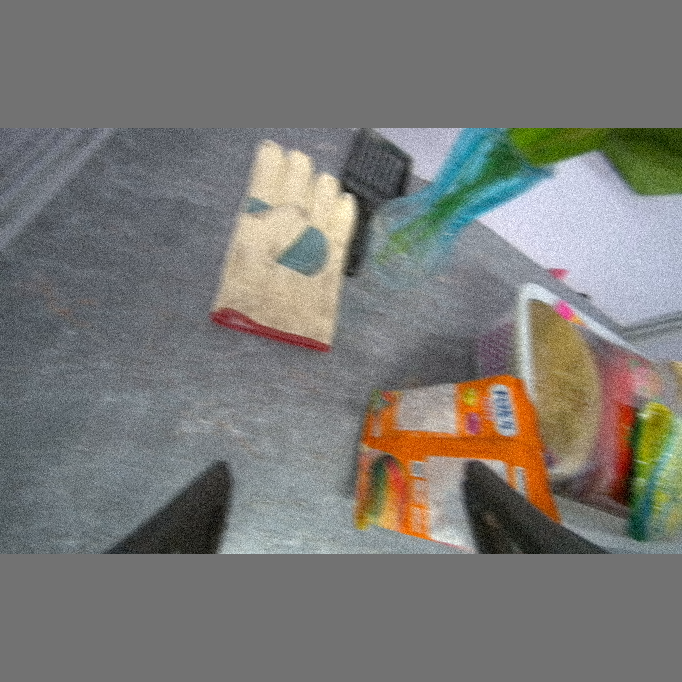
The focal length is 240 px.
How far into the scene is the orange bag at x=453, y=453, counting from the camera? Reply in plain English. The camera is 7.8 inches from the orange bag at x=453, y=453.
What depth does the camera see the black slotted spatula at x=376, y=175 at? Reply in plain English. 14.7 inches or so.
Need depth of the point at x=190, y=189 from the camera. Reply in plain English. It's about 10.8 inches away.
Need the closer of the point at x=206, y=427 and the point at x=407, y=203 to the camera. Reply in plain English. The point at x=206, y=427.
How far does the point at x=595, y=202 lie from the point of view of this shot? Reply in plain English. The point at x=595, y=202 sits about 17.4 inches away.
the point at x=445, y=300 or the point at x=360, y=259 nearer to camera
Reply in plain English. Pretty sure it's the point at x=360, y=259.
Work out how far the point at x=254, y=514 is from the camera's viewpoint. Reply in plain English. Roughly 8.8 inches.
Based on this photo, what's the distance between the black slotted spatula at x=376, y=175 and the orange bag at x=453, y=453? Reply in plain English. Just about 14.7 inches.
